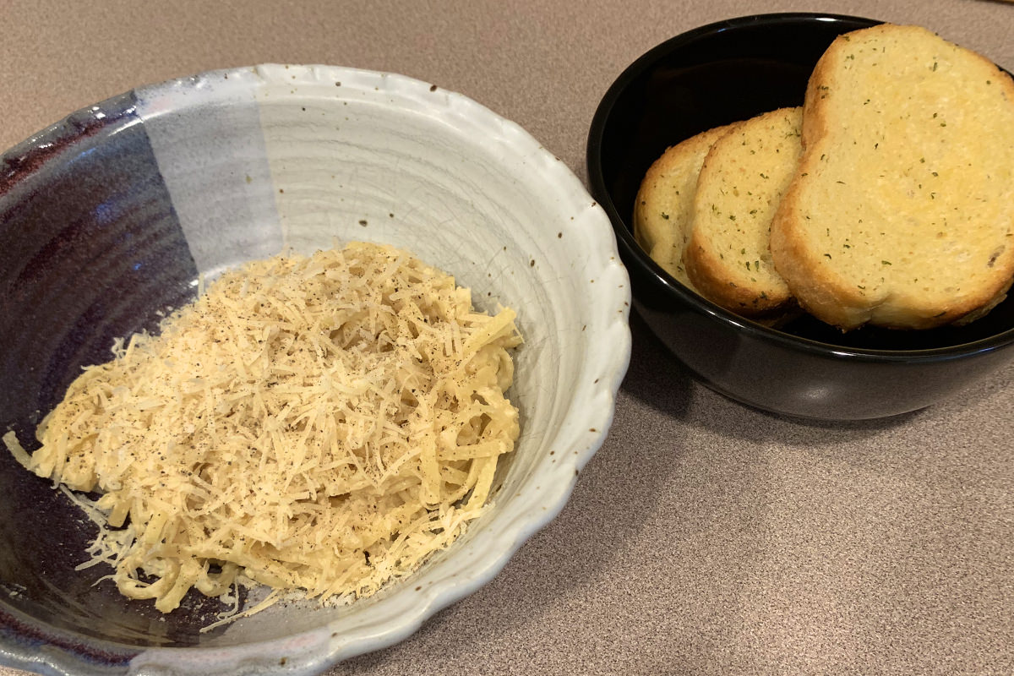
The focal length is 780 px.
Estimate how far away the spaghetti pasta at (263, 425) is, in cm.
26.9
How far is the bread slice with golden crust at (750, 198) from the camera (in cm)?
32.4
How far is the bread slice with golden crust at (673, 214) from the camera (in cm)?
34.7
